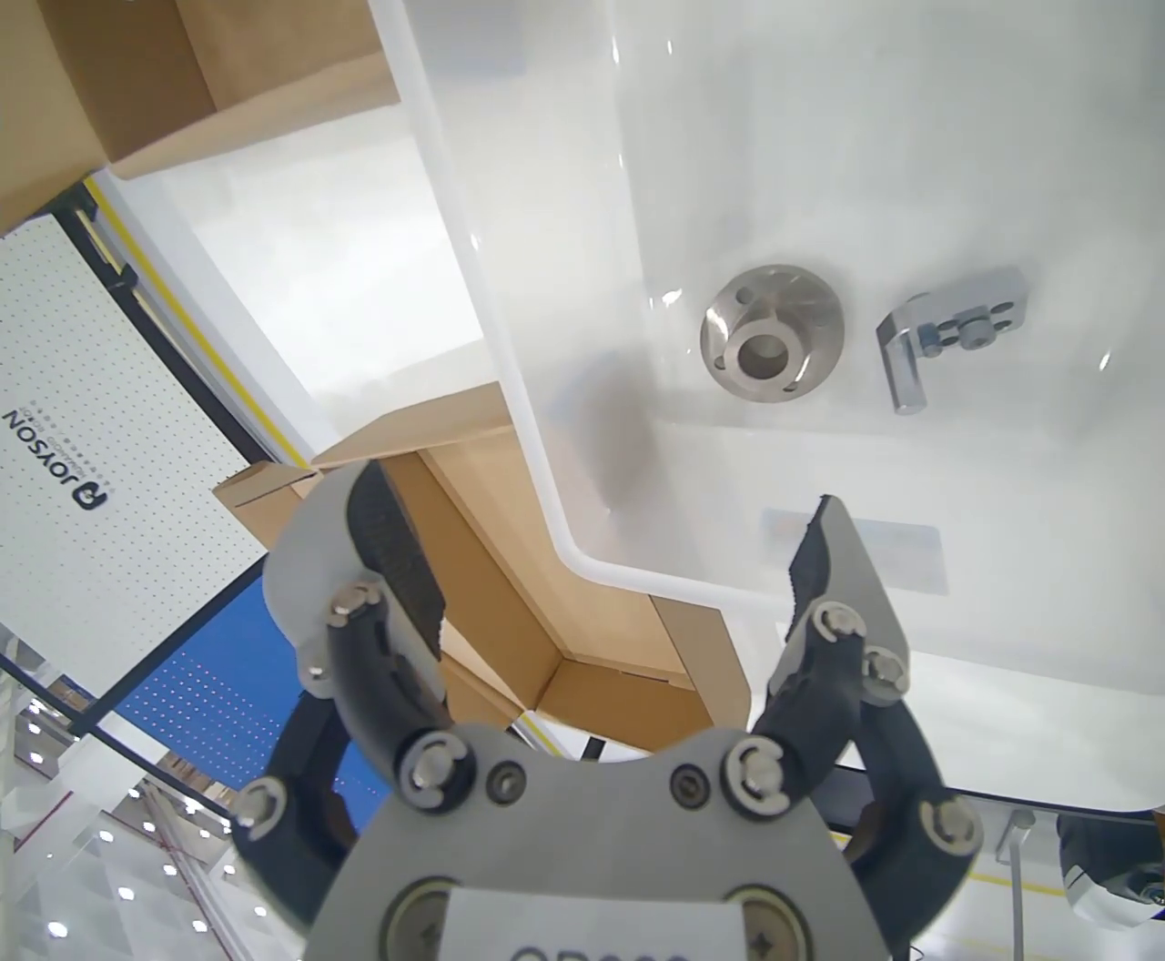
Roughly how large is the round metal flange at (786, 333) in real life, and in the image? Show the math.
True size: about 5.3 cm
Endpoints: (701, 333), (844, 333)
Apparent size = 844 - 701 = 143 px
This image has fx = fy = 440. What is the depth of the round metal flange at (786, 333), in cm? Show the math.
Distance = focal length * true size / apparent size = 440 * 5.3 / 143 = 16.3 cm
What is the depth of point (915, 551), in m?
0.20
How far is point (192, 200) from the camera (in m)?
0.26
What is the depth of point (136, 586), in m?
1.43
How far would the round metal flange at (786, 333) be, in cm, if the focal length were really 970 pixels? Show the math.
Distance = focal length * true size / apparent size = 970 * 5.3 / 143 = 36.0 cm
